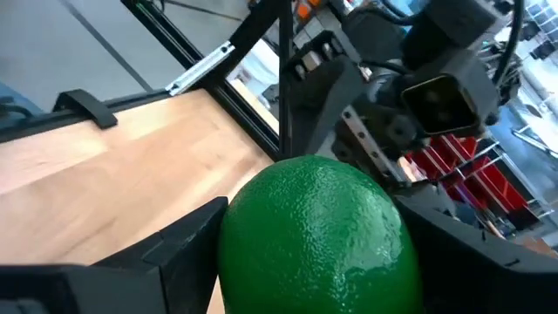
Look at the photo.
Is the separation between pixel [156, 195] and the camera under 0.6 feet? Yes or no?
Answer: No
What distance separates pixel [9, 51] from the camera, in feet? Use a full sentence.
Answer: Relative to the camera, pixel [9, 51] sits at a depth of 4 feet.
What's the distance to pixel [541, 97] from the camera position, in feet? Use a full sentence.
Answer: The camera is separated from pixel [541, 97] by 11 feet.
Need to know if pixel [34, 25] is further from the camera than pixel [67, 116]. Yes or no?
Answer: Yes
distance from camera to pixel [207, 41], in feet? Use a full sentence.
Answer: The photo places pixel [207, 41] at a depth of 9 feet.
